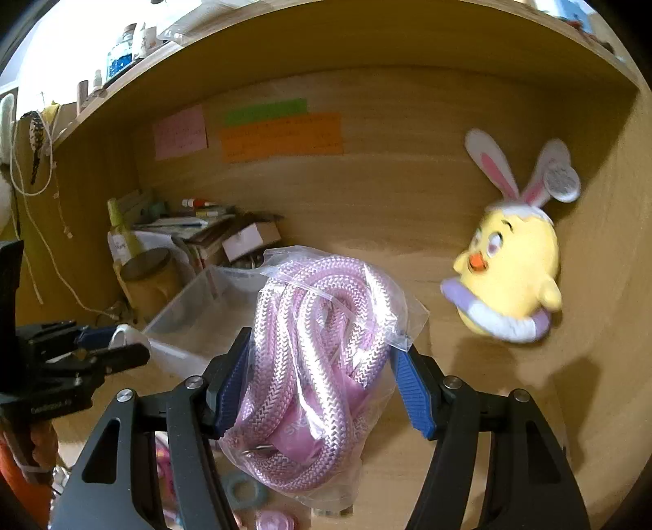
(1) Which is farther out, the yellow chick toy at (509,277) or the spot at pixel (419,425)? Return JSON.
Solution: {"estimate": "yellow chick toy at (509,277)"}
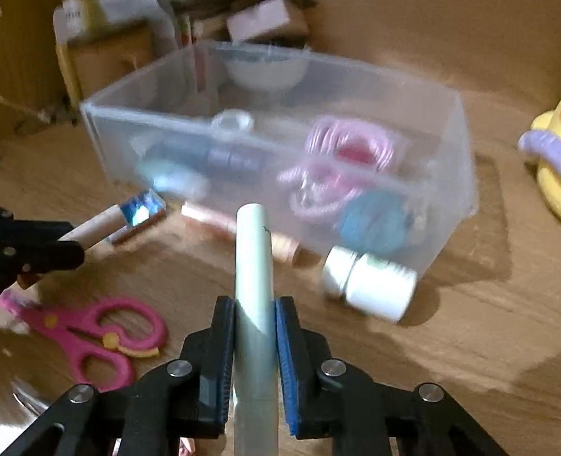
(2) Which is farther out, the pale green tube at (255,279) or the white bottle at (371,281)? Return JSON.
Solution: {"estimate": "white bottle"}
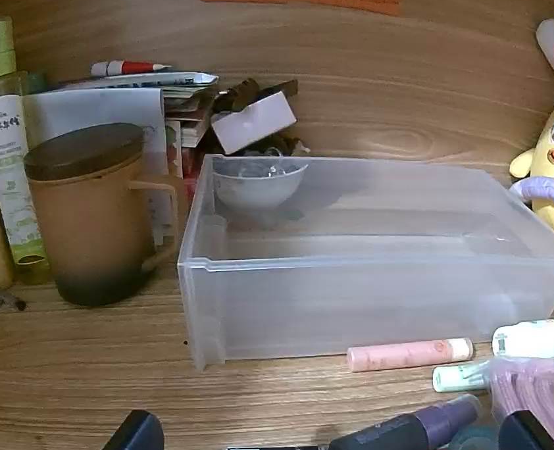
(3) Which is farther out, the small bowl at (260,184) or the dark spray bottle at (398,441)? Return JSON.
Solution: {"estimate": "small bowl"}
